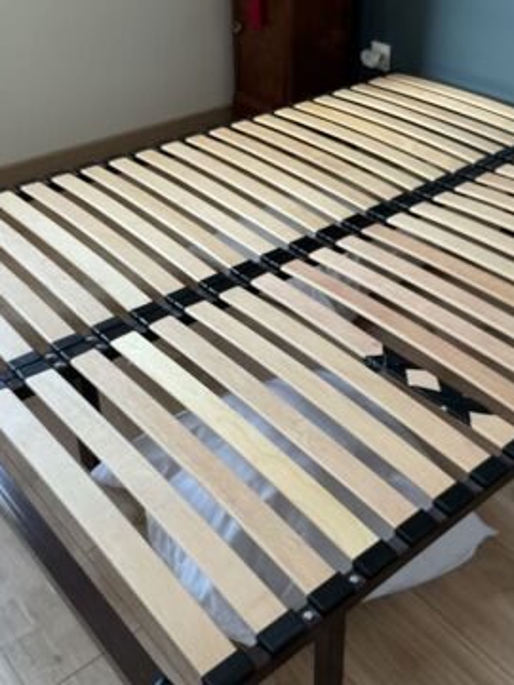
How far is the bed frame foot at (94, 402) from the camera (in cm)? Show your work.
Edges: (83, 376), (91, 469)
Real size ≈ 18.3 cm
Apparent size = √((91 − 83)² + (469 − 376)²) = 93 px
Focal length ≈ 760 px
Depth = focal length × real size / apparent size = 760 × 18.3 / 93 = 149.5 cm
